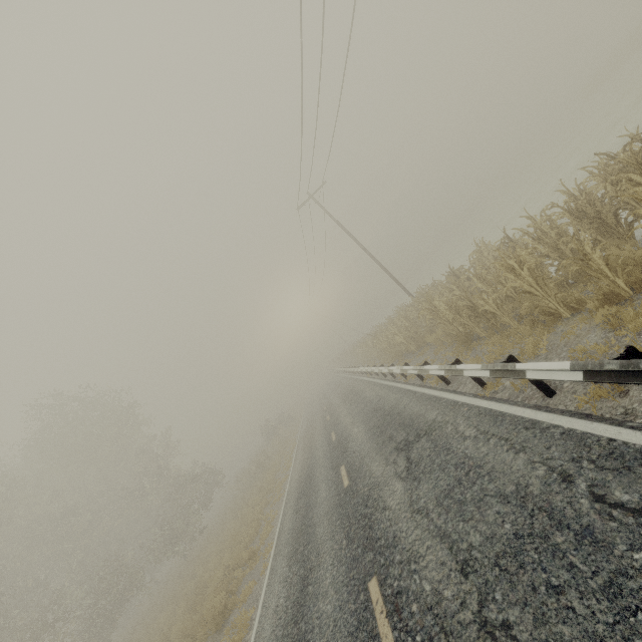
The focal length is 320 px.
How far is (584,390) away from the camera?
475 cm

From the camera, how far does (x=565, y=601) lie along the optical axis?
9.11ft

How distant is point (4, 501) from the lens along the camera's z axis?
797 inches

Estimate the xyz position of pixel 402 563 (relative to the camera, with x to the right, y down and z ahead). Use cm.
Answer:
(122, 363, 480)

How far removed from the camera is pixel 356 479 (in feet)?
29.1

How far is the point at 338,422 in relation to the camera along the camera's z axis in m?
17.3

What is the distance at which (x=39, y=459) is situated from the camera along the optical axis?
24.0 m

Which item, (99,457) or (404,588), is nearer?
(404,588)

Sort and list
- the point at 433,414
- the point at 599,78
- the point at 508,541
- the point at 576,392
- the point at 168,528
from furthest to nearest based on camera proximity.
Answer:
the point at 599,78
the point at 168,528
the point at 433,414
the point at 576,392
the point at 508,541

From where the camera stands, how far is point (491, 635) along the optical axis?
9.99 ft

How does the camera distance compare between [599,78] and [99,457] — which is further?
[599,78]

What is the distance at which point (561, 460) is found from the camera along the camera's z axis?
3.94 metres

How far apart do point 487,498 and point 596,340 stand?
329cm

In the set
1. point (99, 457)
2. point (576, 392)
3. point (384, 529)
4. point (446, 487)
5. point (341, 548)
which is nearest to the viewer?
point (576, 392)

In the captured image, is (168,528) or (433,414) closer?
(433,414)

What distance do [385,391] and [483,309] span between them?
6231 mm

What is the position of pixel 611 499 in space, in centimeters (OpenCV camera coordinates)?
(283, 174, 313)

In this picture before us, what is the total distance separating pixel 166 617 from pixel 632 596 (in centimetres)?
2081

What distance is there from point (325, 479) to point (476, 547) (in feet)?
26.8

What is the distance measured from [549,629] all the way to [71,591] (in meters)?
27.5
